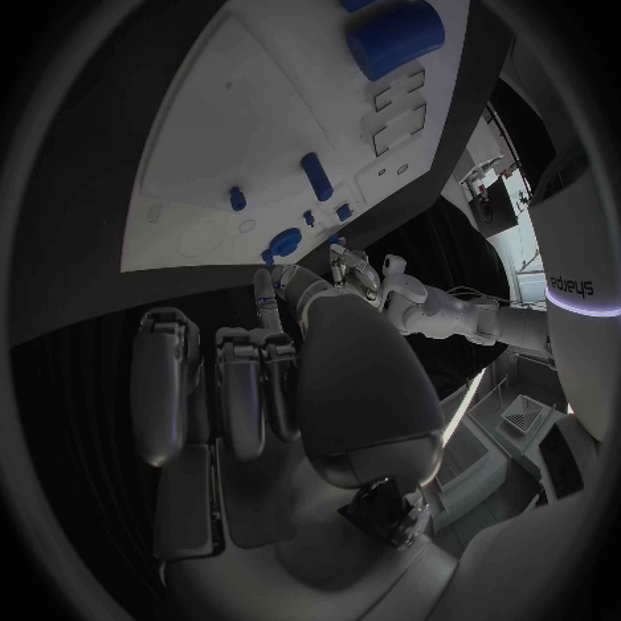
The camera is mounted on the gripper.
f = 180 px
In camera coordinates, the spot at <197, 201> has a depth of 12.5cm.
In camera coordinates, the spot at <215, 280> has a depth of 29.7cm.
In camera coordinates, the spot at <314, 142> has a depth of 13.3cm.
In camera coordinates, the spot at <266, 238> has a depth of 27.2cm.
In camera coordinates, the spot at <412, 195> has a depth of 41.1cm.
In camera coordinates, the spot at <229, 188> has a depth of 13.4cm.
